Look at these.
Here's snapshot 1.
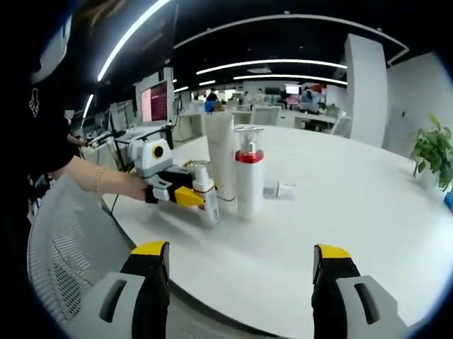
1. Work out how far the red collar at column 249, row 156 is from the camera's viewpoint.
From where the picture was taken, the red collar at column 249, row 156 is about 21.6 centimeters away.
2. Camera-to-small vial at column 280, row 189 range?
The camera sees the small vial at column 280, row 189 at a depth of 32.5 centimeters.
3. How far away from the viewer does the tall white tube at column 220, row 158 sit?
Measured from the camera, the tall white tube at column 220, row 158 is 24.6 centimeters away.
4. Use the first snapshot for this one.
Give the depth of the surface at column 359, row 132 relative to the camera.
Relative to the camera, the surface at column 359, row 132 sits at a depth of 194.3 centimeters.
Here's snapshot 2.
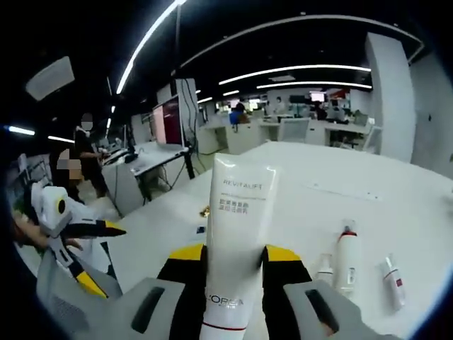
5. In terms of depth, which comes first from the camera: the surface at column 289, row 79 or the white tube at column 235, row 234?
Comparing the surface at column 289, row 79 with the white tube at column 235, row 234, the nearer to the camera is the white tube at column 235, row 234.
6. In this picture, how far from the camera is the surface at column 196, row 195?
Relative to the camera, the surface at column 196, row 195 sits at a depth of 51.5 centimeters.
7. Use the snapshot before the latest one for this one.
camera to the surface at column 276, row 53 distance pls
The surface at column 276, row 53 has a depth from the camera of 327.7 centimeters.
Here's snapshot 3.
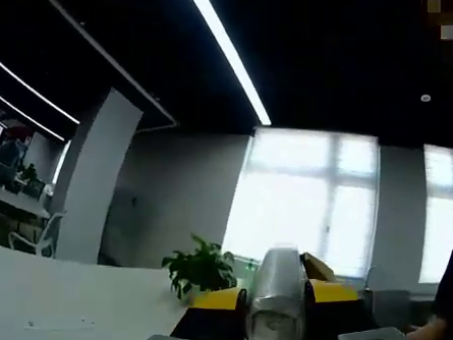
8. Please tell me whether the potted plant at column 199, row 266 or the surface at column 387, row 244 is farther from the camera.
For the potted plant at column 199, row 266 versus the surface at column 387, row 244, the deeper object is the surface at column 387, row 244.
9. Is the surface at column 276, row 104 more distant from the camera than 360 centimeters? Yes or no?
No
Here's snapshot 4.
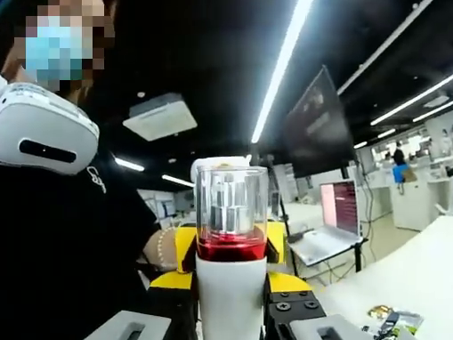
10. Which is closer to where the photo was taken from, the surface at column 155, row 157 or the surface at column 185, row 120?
Comparing the surface at column 155, row 157 and the surface at column 185, row 120, the smaller distance from the camera belongs to the surface at column 185, row 120.
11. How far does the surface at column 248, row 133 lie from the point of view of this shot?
The depth of the surface at column 248, row 133 is 460.6 centimeters.
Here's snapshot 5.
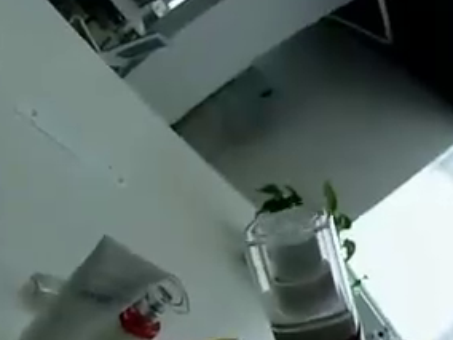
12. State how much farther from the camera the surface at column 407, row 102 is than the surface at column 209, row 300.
The surface at column 407, row 102 is more remote from the camera than the surface at column 209, row 300 by 211.7 centimeters.
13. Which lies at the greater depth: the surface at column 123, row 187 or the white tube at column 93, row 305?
Of the surface at column 123, row 187 and the white tube at column 93, row 305, the one sitting further away is the surface at column 123, row 187.
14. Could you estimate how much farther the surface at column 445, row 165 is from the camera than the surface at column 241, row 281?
How much farther the surface at column 445, row 165 is than the surface at column 241, row 281 from the camera: 145.3 centimeters.
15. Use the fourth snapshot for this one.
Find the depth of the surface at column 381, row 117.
As far as I can tell, the surface at column 381, row 117 is 408.4 centimeters from the camera.
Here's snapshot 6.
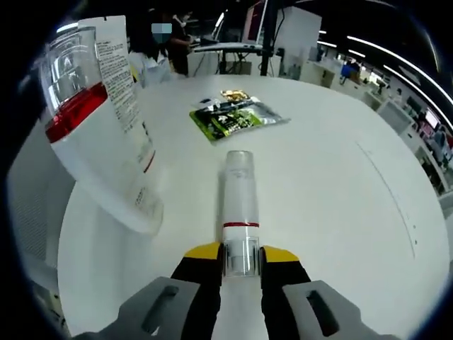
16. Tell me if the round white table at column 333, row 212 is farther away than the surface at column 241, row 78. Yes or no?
No
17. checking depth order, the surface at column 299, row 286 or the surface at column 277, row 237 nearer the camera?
For the surface at column 299, row 286 versus the surface at column 277, row 237, closer to the camera is the surface at column 299, row 286.
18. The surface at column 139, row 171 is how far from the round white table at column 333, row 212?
As the crow flies, the round white table at column 333, row 212 to the surface at column 139, row 171 is 20.0 centimeters.
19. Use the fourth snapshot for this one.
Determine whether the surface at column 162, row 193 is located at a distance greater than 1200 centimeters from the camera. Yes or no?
No
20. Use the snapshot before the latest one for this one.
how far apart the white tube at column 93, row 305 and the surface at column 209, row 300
Going straight from the white tube at column 93, row 305 to the surface at column 209, row 300 covers 47.7 centimeters.
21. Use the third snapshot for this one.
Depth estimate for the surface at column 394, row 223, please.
The picture puts the surface at column 394, row 223 at a depth of 176.7 centimeters.
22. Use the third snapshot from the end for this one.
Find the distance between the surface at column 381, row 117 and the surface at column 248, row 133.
The surface at column 381, row 117 and the surface at column 248, row 133 are 418.7 centimeters apart.
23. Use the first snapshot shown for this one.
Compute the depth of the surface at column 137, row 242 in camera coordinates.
The distance between the lens and the surface at column 137, row 242 is 22.0 centimeters.
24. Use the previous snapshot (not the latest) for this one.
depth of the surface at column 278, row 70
Relative to the camera, the surface at column 278, row 70 sits at a depth of 387.4 centimeters.
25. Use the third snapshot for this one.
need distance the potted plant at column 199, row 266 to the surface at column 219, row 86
The potted plant at column 199, row 266 and the surface at column 219, row 86 sit about 232.1 centimeters from each other.
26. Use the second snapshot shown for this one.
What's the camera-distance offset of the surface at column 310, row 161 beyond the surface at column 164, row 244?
The extra depth of the surface at column 310, row 161 over the surface at column 164, row 244 is 36.2 centimeters.
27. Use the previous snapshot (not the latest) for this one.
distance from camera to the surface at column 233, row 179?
The depth of the surface at column 233, row 179 is 335.7 centimeters.
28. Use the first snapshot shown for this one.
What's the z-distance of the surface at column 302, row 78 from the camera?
The surface at column 302, row 78 lies at roughly 462.2 centimeters from the camera.
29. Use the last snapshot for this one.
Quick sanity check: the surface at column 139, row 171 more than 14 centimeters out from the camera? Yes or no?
No
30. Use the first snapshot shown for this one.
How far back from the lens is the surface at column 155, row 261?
The camera is separated from the surface at column 155, row 261 by 7.1 centimeters.
